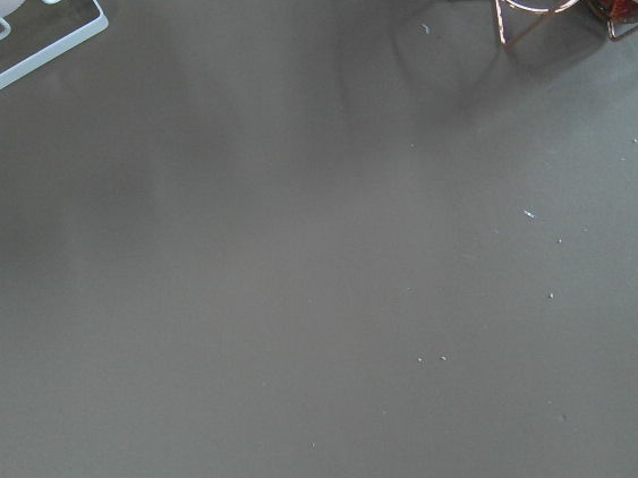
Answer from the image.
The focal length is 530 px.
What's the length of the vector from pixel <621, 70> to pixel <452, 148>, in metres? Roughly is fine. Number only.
0.15
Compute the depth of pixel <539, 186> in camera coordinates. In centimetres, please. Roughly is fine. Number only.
40
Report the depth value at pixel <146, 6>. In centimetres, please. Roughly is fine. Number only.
37
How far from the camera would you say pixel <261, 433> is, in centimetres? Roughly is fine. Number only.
36
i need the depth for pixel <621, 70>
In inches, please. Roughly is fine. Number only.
16
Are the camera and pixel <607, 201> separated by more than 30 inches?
no
